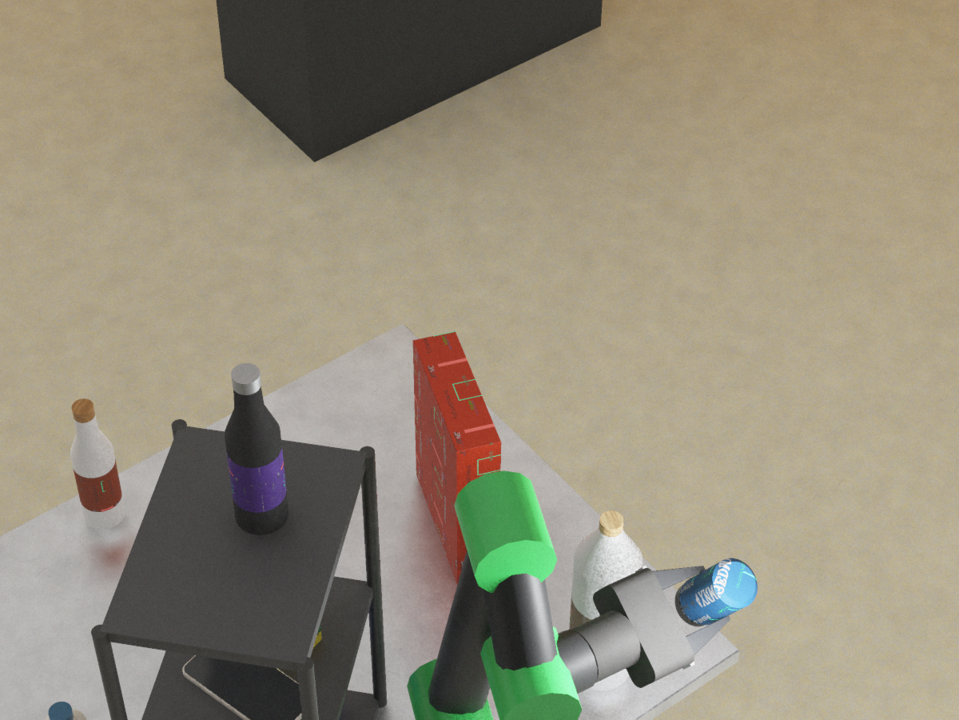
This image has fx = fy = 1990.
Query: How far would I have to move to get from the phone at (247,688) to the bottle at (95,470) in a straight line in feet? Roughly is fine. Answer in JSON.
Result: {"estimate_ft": 2}
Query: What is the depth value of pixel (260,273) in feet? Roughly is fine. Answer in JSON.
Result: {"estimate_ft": 14}
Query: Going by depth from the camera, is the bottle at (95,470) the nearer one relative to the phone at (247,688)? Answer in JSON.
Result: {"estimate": false}
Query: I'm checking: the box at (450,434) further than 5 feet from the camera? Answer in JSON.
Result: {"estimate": true}
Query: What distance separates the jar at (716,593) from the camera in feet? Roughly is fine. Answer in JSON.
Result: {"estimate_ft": 8}
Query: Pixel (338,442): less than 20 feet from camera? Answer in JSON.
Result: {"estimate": true}
